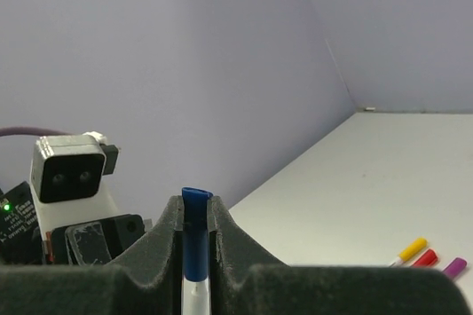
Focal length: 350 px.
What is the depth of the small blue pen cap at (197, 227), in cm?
14.5
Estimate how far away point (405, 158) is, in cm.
62.6
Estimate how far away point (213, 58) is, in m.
0.798
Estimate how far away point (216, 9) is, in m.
0.782
